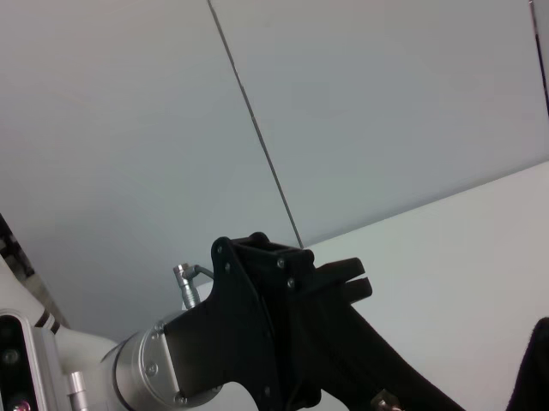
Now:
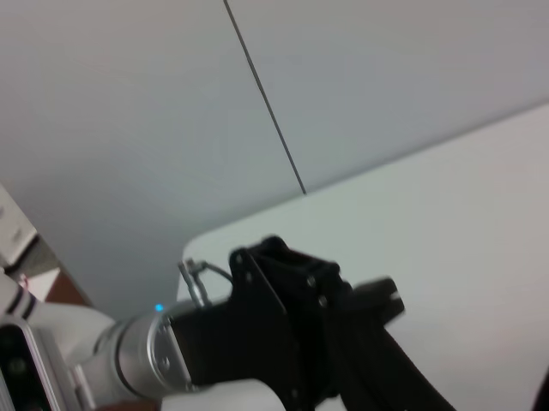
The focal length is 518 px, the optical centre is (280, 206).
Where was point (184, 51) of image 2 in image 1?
[196, 113]
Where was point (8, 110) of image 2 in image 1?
[26, 161]
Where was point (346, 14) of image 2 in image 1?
[344, 86]
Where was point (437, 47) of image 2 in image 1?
[426, 118]
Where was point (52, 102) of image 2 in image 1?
[69, 154]
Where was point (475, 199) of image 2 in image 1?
[465, 254]
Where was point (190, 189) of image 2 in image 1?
[192, 242]
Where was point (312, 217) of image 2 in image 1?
hidden
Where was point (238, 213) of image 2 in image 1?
hidden
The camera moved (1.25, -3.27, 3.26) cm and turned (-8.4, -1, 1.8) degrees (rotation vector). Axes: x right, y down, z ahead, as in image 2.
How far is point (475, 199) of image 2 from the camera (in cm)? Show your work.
In image 1: (465, 254)
Lens distortion: small
Without the rotation = (465, 254) rotated by (8.4, 1, -1.8) degrees = (475, 172)
Parallax in y = 172 − 199 = -27 px
Pixels from centre = 172 − 206 = -34 px
Depth = (focal length × move down − pixels from centre × move ahead) / parallax = (518 × (-3.27) − (-34) × 3.26) / (-27) = (-1693.86 − (-110.84)) / (-27) = -1583.02 / (-27) = 58.6 cm
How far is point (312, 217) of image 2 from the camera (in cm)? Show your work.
In image 1: hidden, so can't triangulate
Depth by eye ≈ 67.6 cm
